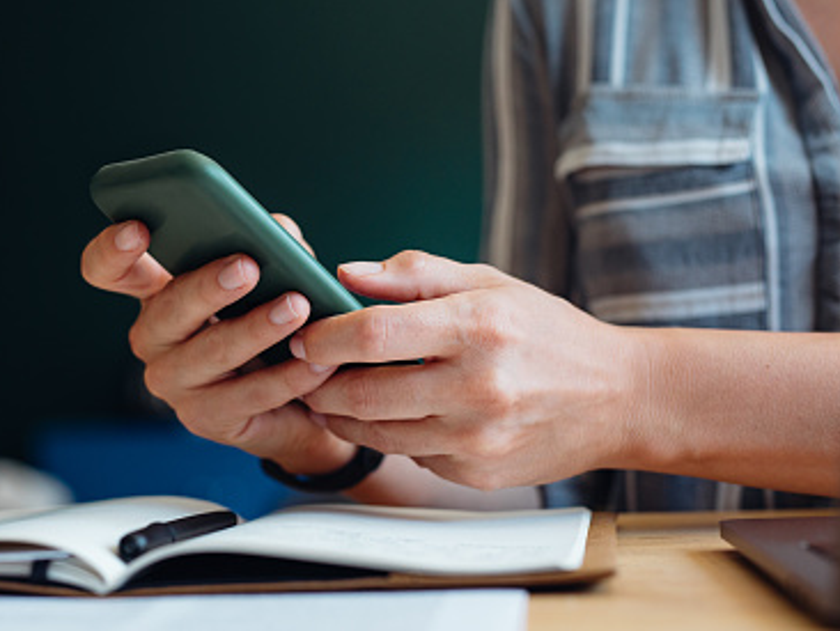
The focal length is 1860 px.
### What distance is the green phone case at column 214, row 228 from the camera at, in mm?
Its depth is about 817 millimetres.

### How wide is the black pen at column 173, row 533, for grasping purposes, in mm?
9 millimetres wide.

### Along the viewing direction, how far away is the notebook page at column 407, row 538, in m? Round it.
I'd say 0.80 metres.

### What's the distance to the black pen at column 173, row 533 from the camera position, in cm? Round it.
Approximately 81 centimetres.

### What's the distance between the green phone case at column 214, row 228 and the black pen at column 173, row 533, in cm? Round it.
approx 13 centimetres

